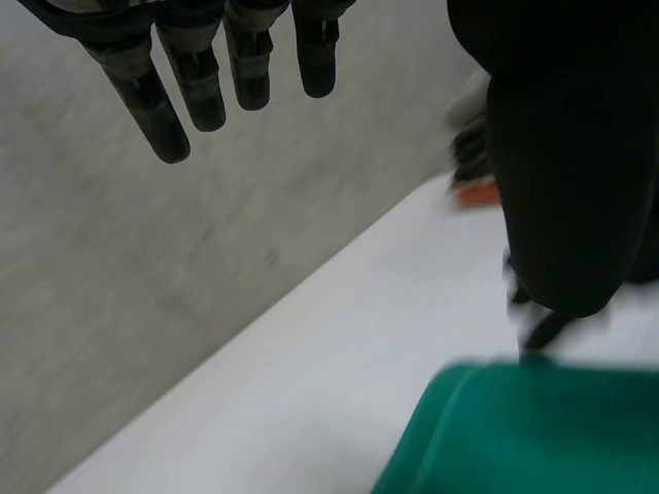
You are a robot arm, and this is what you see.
the spot at pixel 195,147 observed depth = 65 centimetres
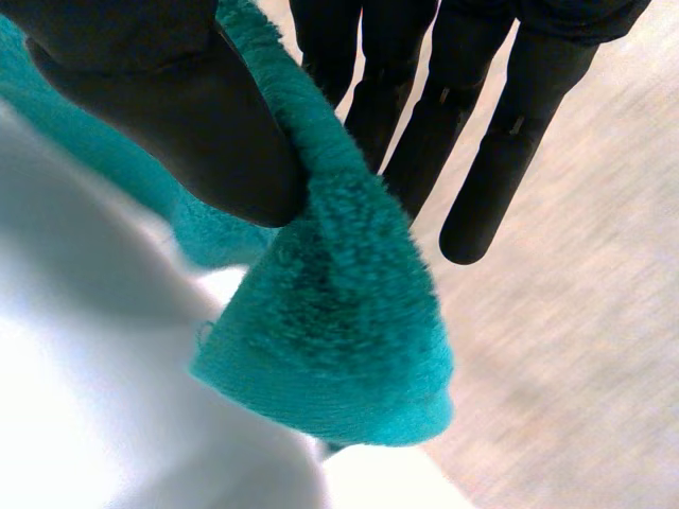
the spot at pixel 668,199 observed depth = 48 centimetres
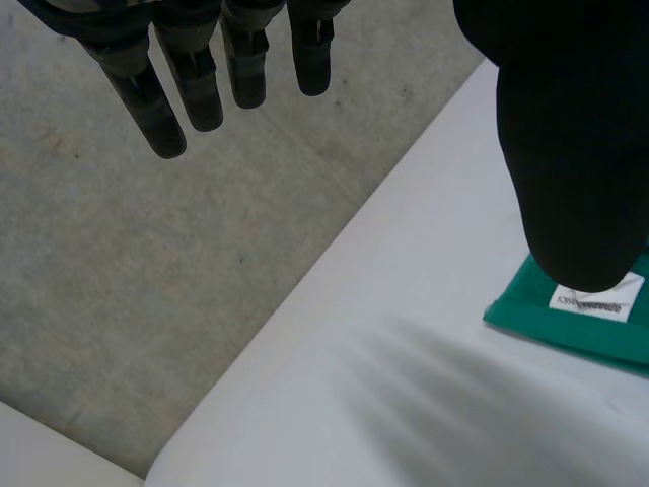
the spot at pixel 16,18 observed depth = 52 centimetres
